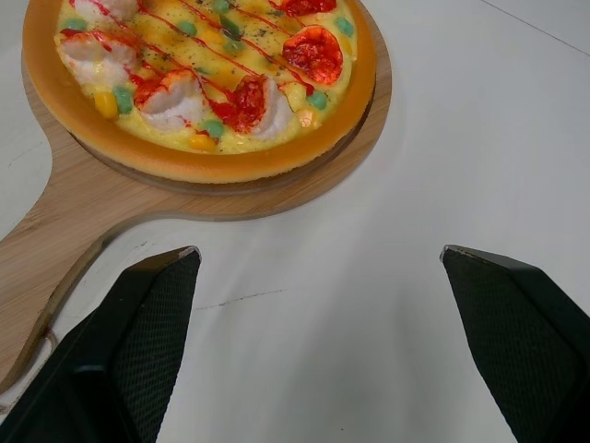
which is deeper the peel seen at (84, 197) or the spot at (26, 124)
The spot at (26, 124)

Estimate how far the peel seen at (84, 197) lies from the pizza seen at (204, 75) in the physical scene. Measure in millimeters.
Approx. 76 mm

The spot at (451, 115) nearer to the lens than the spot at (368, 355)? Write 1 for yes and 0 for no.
0

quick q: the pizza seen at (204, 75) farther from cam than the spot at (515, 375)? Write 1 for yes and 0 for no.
1

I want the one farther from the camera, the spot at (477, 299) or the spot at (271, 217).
The spot at (271, 217)

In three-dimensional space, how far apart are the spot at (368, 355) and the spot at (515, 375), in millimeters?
Approx. 97 mm

